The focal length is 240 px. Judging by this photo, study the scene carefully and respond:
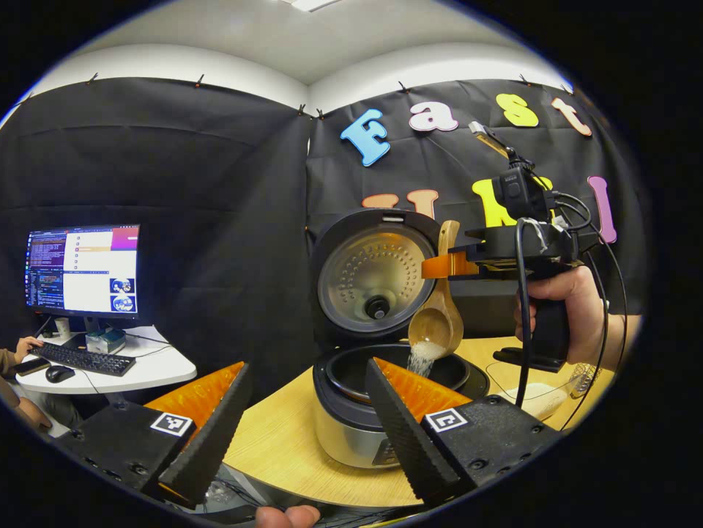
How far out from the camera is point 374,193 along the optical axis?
3.039ft

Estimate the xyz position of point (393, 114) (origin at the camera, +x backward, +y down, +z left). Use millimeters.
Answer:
(-863, -775, -233)

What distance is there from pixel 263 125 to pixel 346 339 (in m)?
1.076

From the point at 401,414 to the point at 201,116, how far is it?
1089mm

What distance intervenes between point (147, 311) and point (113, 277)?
345mm

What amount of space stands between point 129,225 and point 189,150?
0.463 m

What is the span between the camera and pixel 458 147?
726mm

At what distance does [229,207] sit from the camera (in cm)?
79.3

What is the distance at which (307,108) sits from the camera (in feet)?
3.492

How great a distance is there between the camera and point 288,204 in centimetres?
98.5

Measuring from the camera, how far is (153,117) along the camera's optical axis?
443mm

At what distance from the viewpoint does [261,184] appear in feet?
2.917

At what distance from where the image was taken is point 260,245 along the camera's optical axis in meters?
0.885

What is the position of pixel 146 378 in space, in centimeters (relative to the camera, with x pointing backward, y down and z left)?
(-26.3, 26.1, 38.3)

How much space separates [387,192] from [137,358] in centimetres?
104.5

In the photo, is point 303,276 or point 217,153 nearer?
point 217,153

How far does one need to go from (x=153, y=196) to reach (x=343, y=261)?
28.82 inches

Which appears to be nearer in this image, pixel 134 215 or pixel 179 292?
pixel 134 215

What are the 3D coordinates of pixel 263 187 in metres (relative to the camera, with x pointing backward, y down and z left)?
(-0.895, -0.378, 0.367)

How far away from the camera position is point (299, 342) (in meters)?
0.984

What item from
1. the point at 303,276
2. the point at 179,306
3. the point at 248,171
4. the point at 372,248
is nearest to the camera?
the point at 372,248

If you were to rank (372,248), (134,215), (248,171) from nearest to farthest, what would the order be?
(372,248) → (134,215) → (248,171)

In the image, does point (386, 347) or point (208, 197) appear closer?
point (386, 347)
